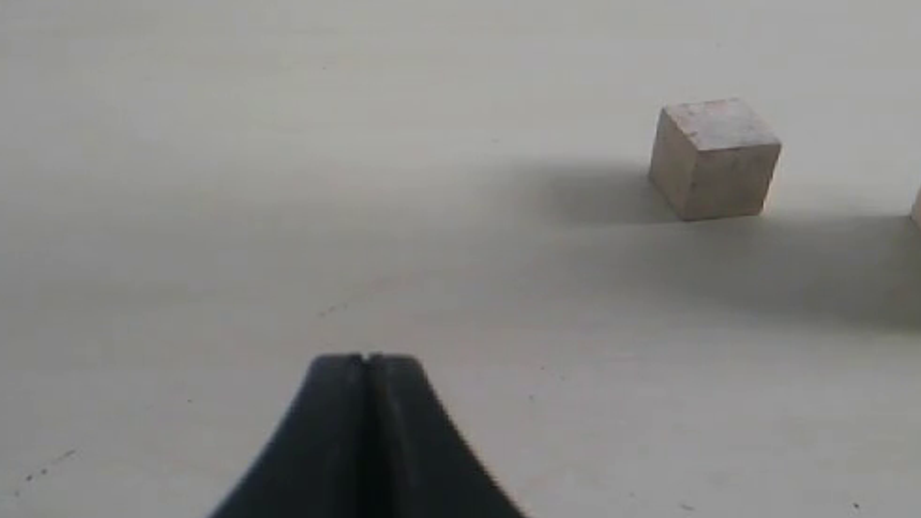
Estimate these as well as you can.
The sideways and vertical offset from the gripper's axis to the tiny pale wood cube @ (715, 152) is 0.153 m to the right and 0.061 m down.
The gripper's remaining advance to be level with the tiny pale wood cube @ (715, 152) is 0.286 m.
